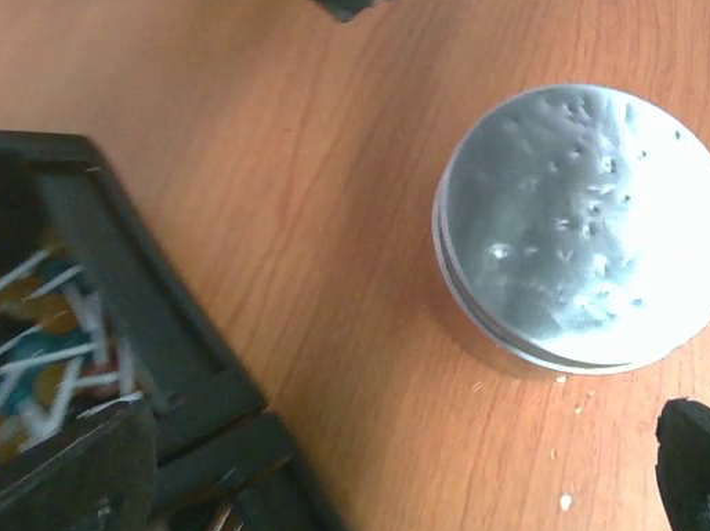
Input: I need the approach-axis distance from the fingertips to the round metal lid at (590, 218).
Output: 64 mm.
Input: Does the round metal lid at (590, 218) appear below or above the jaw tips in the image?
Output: Above.
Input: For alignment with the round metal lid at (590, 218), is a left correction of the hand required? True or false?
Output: False.
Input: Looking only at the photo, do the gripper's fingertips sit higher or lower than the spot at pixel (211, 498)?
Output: Higher.
